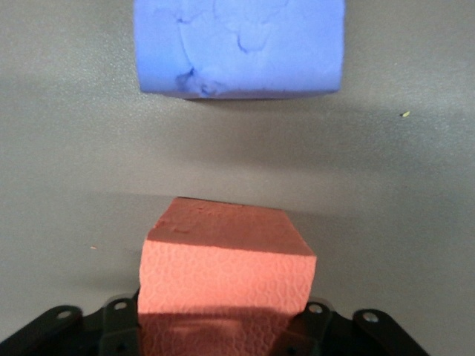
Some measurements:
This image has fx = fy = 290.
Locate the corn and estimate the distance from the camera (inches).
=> This photo doesn't show any corn.
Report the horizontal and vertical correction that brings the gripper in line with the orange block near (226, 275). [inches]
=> right: 0.2 inches and up: 1.3 inches
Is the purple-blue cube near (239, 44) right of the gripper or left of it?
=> right
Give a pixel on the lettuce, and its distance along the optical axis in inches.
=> This photo doesn't show any lettuce.
